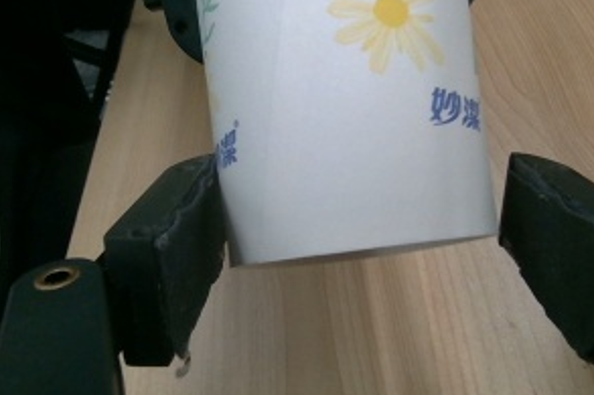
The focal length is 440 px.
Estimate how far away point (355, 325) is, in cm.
18.4
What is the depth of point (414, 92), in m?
0.078
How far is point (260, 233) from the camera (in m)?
0.078
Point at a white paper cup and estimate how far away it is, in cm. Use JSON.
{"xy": [333, 3], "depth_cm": 7.8}
